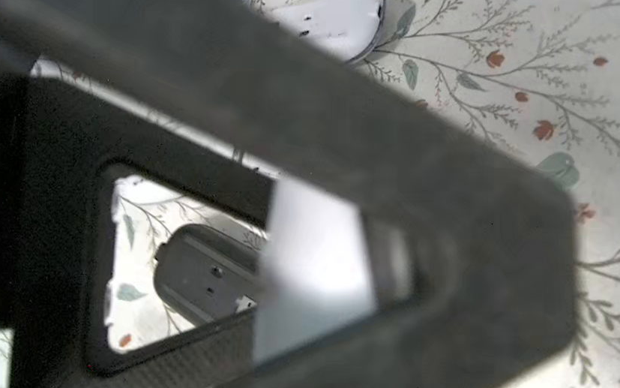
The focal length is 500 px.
Question: How far is point (x=618, y=4) from where the picture was taken?
(A) 10.8 inches (B) 22.9 inches (C) 15.8 inches
Answer: (A) 10.8 inches

Question: Are the camera and point (x=451, y=23) separated by more than 6.6 inches?
(A) Yes (B) No
Answer: (A) Yes

Question: Estimate the camera's range to point (x=609, y=229).
(A) 19.5 inches (B) 13.5 inches (C) 6.5 inches (D) 9.4 inches
Answer: (D) 9.4 inches

Question: Which is closer to where the photo was taken from, point (x=619, y=97) or point (x=465, y=74)?
(A) point (x=465, y=74) (B) point (x=619, y=97)
Answer: (B) point (x=619, y=97)

Question: What's the depth to point (x=467, y=14)?
(A) 6.9 inches (B) 3.7 inches (C) 12.8 inches
Answer: (C) 12.8 inches

